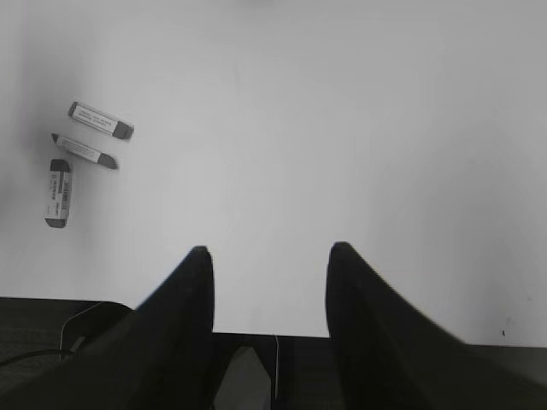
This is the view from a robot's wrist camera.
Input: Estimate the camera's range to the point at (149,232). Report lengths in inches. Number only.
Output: 15.6
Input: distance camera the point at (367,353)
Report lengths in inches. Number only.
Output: 3.2
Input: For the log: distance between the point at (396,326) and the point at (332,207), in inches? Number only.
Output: 12.1
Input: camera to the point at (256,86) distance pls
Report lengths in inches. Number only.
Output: 15.6
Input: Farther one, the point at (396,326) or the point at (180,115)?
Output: point at (180,115)
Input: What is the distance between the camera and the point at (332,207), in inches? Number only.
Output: 15.1
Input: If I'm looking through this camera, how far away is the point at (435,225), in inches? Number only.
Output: 14.8
